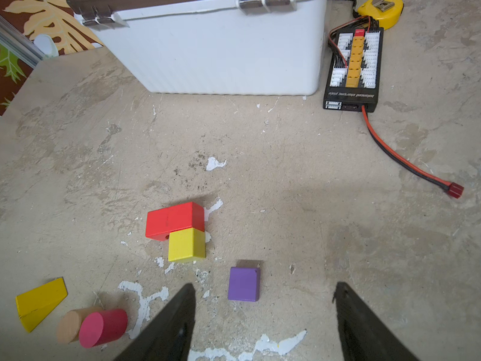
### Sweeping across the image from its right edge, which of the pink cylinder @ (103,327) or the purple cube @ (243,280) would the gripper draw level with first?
the purple cube

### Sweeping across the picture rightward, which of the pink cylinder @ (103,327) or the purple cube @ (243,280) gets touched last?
the purple cube

